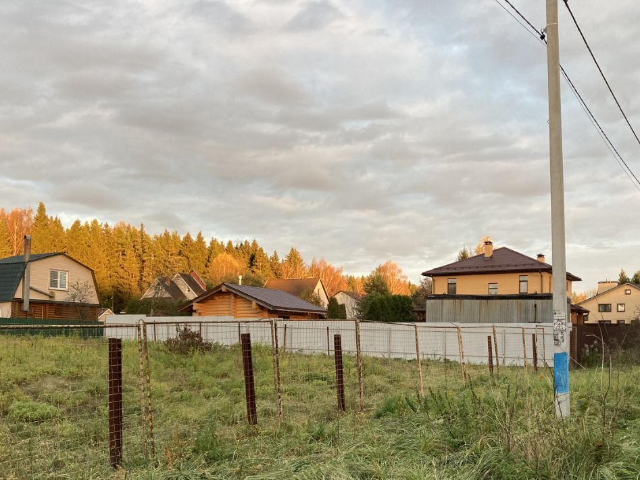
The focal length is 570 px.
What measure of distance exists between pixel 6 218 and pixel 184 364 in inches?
2798

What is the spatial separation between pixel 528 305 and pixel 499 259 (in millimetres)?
6342

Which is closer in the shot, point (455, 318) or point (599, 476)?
point (599, 476)

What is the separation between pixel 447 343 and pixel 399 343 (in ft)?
6.41

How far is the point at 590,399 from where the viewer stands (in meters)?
7.04

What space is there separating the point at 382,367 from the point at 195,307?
19140mm

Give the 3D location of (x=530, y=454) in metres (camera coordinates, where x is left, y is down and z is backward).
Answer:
(-2.02, 2.06, -5.49)

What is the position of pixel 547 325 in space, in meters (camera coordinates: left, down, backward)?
(-8.36, 3.15, -21.04)

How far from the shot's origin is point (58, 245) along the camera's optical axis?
73.8 meters

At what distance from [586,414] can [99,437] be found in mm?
5956

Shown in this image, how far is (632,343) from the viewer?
76.4ft

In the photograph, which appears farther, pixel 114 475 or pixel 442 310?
pixel 442 310

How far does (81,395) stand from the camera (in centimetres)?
1029

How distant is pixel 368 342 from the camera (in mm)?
23846

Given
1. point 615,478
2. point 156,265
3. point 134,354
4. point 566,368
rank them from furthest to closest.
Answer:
point 156,265 > point 134,354 > point 566,368 > point 615,478

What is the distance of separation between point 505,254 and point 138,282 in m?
54.3

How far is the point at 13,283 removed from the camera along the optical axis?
35.5m

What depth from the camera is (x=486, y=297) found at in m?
36.1

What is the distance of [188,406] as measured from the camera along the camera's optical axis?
9.71 m

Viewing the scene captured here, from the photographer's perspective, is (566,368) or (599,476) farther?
(566,368)

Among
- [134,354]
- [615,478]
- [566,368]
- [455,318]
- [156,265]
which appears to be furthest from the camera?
[156,265]

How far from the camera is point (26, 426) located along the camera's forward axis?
7984 millimetres

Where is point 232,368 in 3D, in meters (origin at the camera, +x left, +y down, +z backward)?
(2.20, 3.23, -14.40)
